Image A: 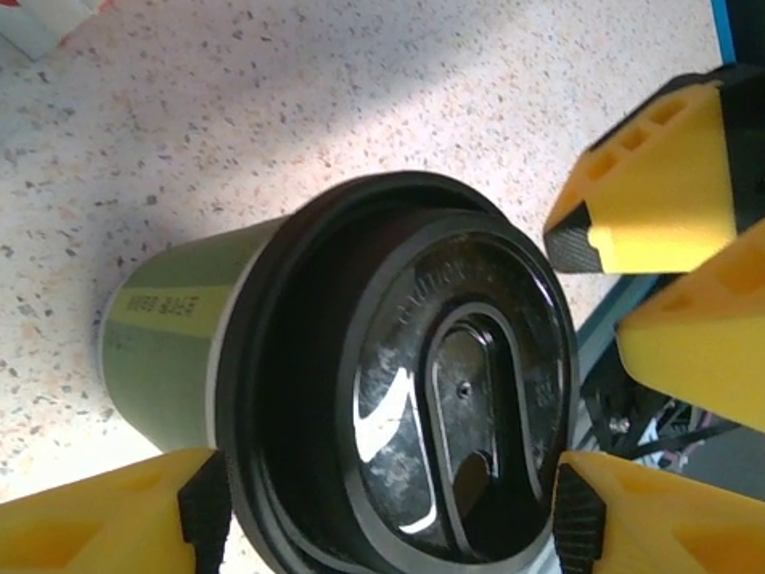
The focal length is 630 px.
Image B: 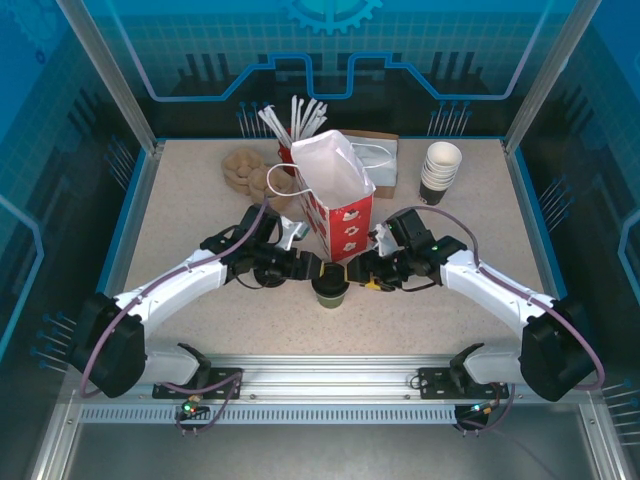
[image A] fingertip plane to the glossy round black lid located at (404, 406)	0.018 meters
